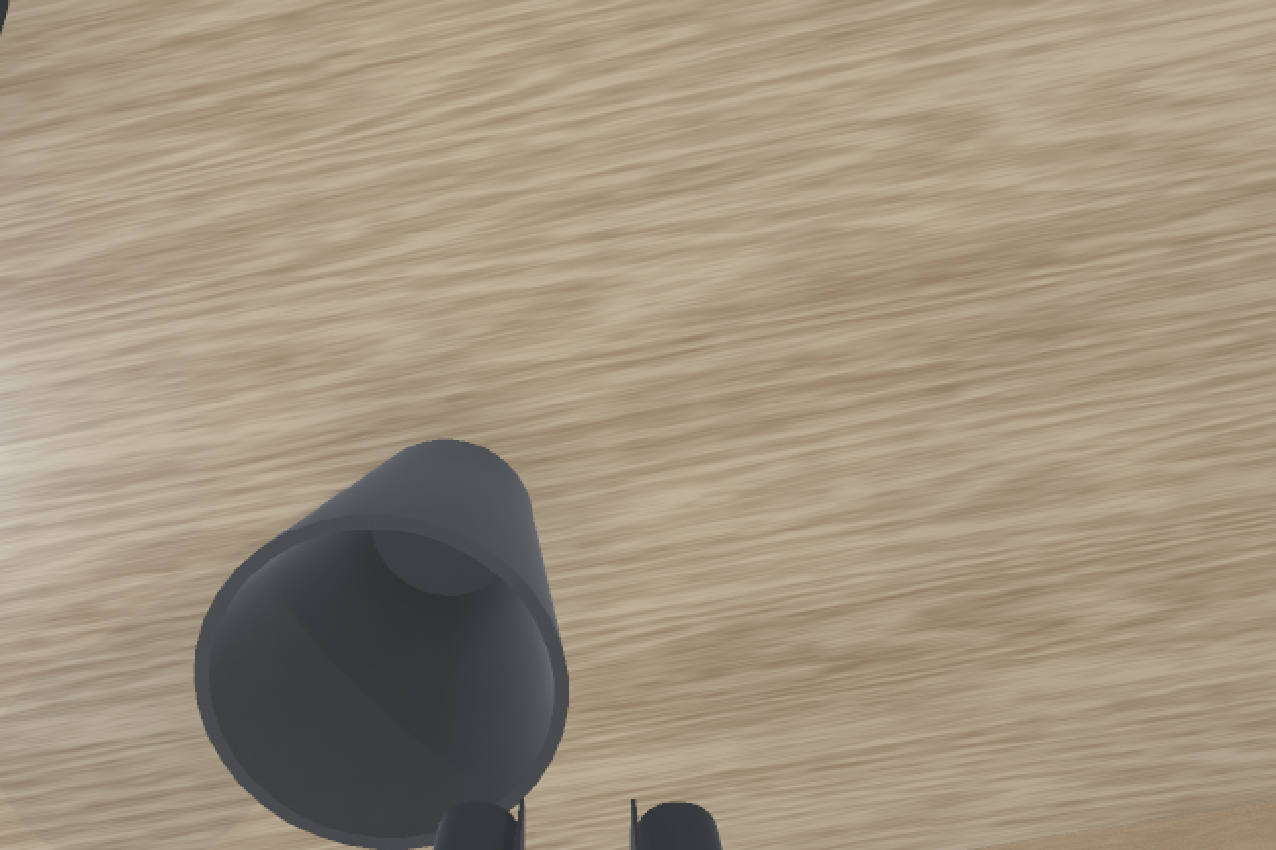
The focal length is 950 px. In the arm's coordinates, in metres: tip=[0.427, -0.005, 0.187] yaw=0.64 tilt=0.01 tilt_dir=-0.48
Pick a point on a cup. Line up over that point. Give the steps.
Cup: pixel (389, 653)
Spot straight below the gripper: (573, 488)
Offset right in the image ≈ -0.052 m
Offset up in the image ≈ -0.035 m
Image right, in the arm's axes = (cos(yaw), sin(yaw)) = (cos(0.64), sin(0.64)) = (0.802, 0.597)
Image up, in the arm's axes = (-sin(yaw), cos(yaw)) = (-0.597, 0.802)
Move = offset right × image right + offset up × image up = -0.052 × (0.802, 0.597) + (-0.035) × (-0.597, 0.802) = (-0.021, -0.059) m
New position = tip + move = (0.427, -0.005) + (-0.021, -0.059) = (0.406, -0.064) m
Length of the move = √((-0.021)² + (-0.059)²) = 0.063 m
Already lined up (within 0.02 m)? 0.063 ≥ 0.02, so no
